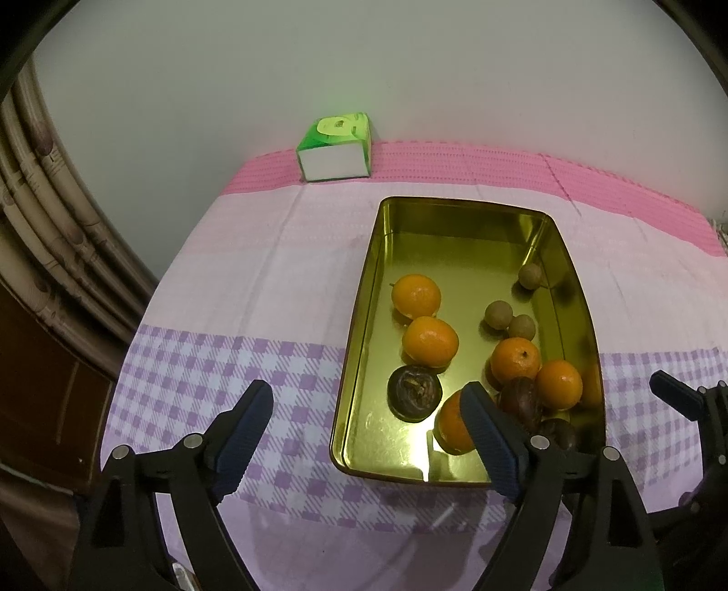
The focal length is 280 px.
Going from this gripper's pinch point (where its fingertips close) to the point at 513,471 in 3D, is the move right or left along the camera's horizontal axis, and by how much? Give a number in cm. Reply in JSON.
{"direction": "right", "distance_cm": 4.5}

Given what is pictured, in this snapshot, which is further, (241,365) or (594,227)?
(594,227)

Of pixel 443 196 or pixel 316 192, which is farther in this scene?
pixel 316 192

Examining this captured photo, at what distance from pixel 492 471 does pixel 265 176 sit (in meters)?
0.484

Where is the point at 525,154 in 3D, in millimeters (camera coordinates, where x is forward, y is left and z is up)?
(380, -282, 270)

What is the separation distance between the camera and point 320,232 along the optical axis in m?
0.307

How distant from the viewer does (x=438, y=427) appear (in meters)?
0.165

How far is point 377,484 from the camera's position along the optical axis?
6.45 inches

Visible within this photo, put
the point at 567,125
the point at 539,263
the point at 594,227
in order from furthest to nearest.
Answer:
the point at 567,125, the point at 594,227, the point at 539,263

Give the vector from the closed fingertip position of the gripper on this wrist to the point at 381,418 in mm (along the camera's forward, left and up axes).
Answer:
(59, -12, -44)

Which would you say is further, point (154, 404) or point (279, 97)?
point (279, 97)

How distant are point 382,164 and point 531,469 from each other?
0.421 m

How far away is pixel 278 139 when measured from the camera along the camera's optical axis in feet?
1.440

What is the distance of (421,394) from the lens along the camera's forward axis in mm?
174

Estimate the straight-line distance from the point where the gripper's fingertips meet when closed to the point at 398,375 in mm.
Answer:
60

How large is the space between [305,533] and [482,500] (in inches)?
4.93

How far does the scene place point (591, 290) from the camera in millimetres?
226

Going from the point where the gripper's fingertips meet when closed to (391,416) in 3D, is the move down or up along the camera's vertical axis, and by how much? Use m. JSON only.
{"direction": "down", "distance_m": 0.043}

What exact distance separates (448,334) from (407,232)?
0.451 ft

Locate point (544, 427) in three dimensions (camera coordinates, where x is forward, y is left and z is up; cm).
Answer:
(14.8, -12.1, -8.1)

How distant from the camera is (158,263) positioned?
802mm

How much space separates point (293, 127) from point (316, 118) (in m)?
0.048

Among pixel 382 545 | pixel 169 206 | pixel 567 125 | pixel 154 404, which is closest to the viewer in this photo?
pixel 382 545

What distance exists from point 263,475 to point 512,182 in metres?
0.451

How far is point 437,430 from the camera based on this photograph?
18.0 cm

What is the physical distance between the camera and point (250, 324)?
246 millimetres

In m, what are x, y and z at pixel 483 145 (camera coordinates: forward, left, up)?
(0.402, -0.209, 0.286)
